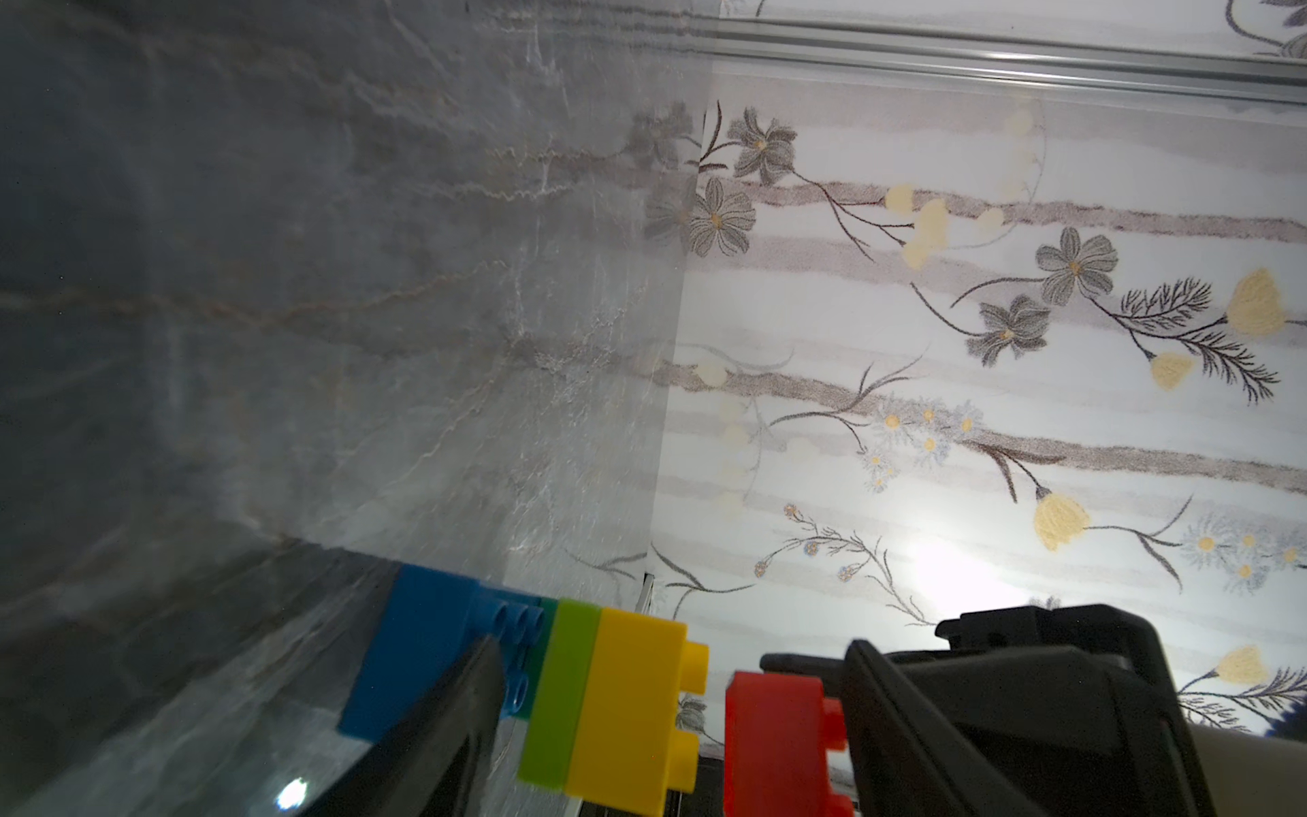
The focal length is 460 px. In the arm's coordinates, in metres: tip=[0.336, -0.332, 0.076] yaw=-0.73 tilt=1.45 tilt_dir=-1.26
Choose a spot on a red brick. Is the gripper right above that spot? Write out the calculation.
Red brick: pixel (770, 750)
Spot straight below the gripper: (636, 657)
Error right in the picture ≈ -0.012 m (as if seen from straight overhead; perspective puts the point's pixel right of the landing spot)
Error up in the picture ≈ -0.012 m
Picture right, in the arm's axes = (cos(yaw), sin(yaw)) = (cos(-0.73), sin(-0.73)) = (0.745, -0.667)
Picture up, in the arm's axes = (-sin(yaw), cos(yaw)) = (0.667, 0.745)
Move = error right × picture right + error up × picture up = -0.012 × (0.745, -0.667) + (-0.012) × (0.667, 0.745) = (-0.017, -0.001) m
Goal = tip + move = (0.336, -0.332) + (-0.017, -0.001) = (0.319, -0.333) m
Length of the move = √((-0.017)² + (-0.001)²) = 0.017 m
Lined up (within 0.02 m)? 0.017 < 0.02, so yes
